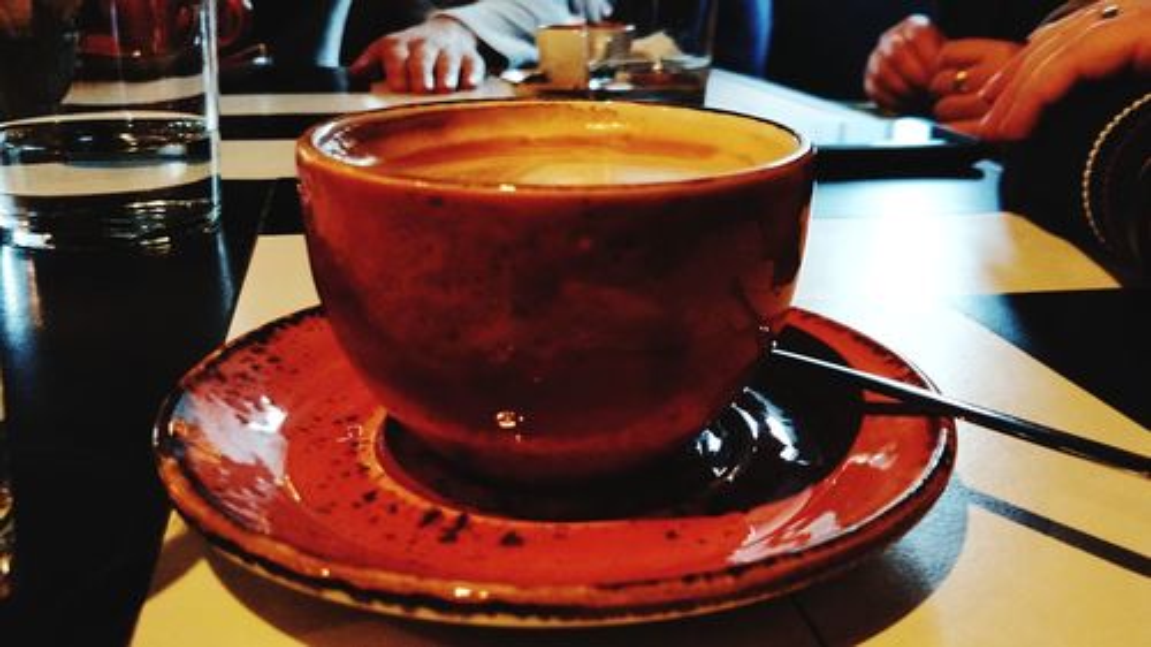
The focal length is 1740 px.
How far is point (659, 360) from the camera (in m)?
0.342
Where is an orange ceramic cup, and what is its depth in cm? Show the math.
Position in the image: (555, 272)
Opposite edges: (311, 268), (795, 272)
Size in the image = sqrt((795 - 311)**2 + (272 - 268)**2) = 484 px
Real size ~ 9.6 cm
Depth = focal length * real size / size in the image = 1740 * 9.6 / 484 = 34.5 cm
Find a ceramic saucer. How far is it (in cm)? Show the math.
Position in the image: (544, 551)
Opposite edges: (164, 482), (938, 496)
Size in the image = sqrt((938 - 164)**2 + (496 - 482)**2) = 774 px
Real size ~ 15.6 cm
Depth = focal length * real size / size in the image = 1740 * 15.6 / 774 = 35.1 cm
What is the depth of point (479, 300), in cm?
33.8
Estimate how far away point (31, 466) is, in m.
0.379
